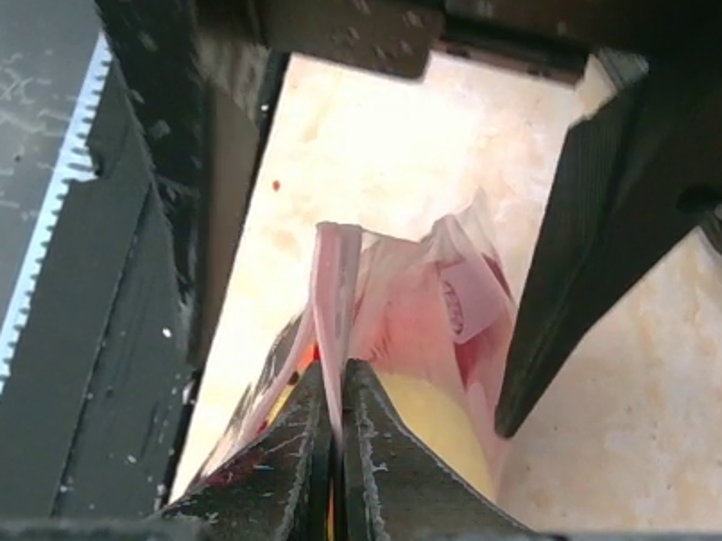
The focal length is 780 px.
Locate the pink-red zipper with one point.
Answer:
(332, 287)

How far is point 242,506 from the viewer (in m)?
0.082

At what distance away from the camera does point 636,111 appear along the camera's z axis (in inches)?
5.20

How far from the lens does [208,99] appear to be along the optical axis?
0.135 m

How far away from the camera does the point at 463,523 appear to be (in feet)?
0.252

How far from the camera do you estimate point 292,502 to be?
0.083 meters

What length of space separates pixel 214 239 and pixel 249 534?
0.312 ft

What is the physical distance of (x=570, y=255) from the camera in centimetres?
15.0

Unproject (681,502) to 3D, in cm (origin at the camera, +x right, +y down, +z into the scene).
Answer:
(18.0, 13.0, 43.1)

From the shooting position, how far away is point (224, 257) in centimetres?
17.1

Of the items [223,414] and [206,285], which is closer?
[206,285]

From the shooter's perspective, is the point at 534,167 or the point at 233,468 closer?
the point at 233,468

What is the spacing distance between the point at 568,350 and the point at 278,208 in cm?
35.3

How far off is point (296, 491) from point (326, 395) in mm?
38

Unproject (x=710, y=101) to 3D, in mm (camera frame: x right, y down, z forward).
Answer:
(49, -24, 108)

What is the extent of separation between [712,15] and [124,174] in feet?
1.439

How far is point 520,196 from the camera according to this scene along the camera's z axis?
482 millimetres

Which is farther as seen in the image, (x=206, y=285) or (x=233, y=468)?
(x=206, y=285)
